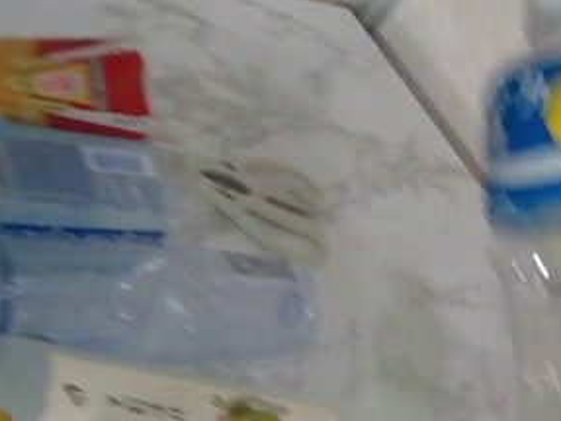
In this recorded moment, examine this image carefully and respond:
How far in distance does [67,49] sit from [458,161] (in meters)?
0.416

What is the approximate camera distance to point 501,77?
0.234 m

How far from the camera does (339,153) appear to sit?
603 mm

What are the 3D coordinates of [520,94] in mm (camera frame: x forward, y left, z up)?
(223, -72, 35)

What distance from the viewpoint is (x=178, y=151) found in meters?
0.495

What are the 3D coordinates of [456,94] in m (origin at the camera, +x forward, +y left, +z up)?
(0.777, -0.182, 0.120)

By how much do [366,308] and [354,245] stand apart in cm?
5.5

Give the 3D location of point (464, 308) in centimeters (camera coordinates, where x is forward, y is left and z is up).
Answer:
(55.4, -13.6, -7.2)

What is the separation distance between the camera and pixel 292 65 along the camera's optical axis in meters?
0.655

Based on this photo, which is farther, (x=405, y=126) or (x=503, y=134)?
(x=405, y=126)

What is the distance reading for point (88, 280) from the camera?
1.095 feet

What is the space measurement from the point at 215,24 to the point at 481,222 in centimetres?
27.8

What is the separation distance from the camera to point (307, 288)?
391 mm

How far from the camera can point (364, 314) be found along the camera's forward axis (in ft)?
1.602

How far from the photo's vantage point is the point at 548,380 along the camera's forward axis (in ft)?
0.678

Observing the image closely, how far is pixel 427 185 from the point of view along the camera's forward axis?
0.646 meters

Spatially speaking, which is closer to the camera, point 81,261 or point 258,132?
point 81,261

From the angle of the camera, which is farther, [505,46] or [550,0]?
[505,46]

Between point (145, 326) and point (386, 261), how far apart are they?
0.800 feet

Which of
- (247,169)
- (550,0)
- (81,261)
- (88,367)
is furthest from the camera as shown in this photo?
(247,169)

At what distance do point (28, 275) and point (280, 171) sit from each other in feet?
0.803

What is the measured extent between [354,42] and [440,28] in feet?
0.326

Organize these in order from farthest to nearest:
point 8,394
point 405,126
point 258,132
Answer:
point 405,126 → point 258,132 → point 8,394
